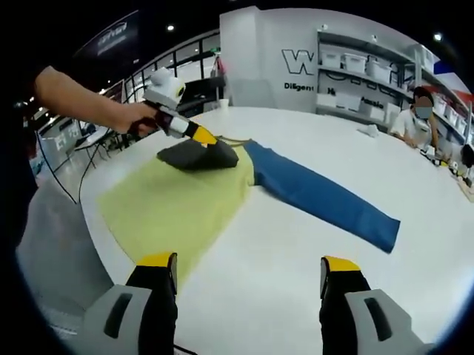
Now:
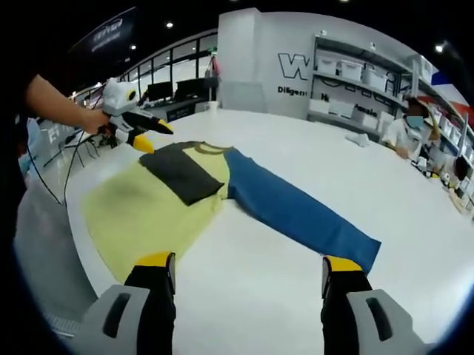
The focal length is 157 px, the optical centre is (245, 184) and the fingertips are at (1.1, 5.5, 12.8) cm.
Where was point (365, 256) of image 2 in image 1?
[388, 234]
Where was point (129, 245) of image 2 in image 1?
[153, 237]
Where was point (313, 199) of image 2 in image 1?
[335, 183]
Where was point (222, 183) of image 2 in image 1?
[247, 172]
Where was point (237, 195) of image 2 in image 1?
[263, 181]
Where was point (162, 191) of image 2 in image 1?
[185, 182]
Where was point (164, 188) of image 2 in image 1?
[187, 180]
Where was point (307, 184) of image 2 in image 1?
[326, 170]
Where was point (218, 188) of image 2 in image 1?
[244, 176]
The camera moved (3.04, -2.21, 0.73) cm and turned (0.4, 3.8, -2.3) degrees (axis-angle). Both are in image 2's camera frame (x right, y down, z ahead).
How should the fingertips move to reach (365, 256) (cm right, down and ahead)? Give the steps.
In image 1: (388, 234)
Lens distortion: too large to triangulate
Estimated depth ~ 17.8 cm
Right of the camera ~ 19.4 cm
Down from the camera ~ 11.7 cm
Offset = (right, down, depth) - fingertips = (19.4, 11.7, 17.8) - (1.1, 5.5, 12.8) = (18.3, 6.2, 5.0) cm
Would closing now pinch that exact spot? no
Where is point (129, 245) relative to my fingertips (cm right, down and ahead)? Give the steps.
In image 1: (153, 237)
Lens distortion: too large to triangulate
Estimated depth ~ 18.9 cm
Right of the camera ~ -18.7 cm
Down from the camera ~ 9.8 cm
Offset = (right, down, depth) - fingertips = (-18.7, 9.8, 18.9) - (1.1, 5.5, 12.8) = (-19.8, 4.3, 6.1) cm
Would closing now pinch that exact spot? no
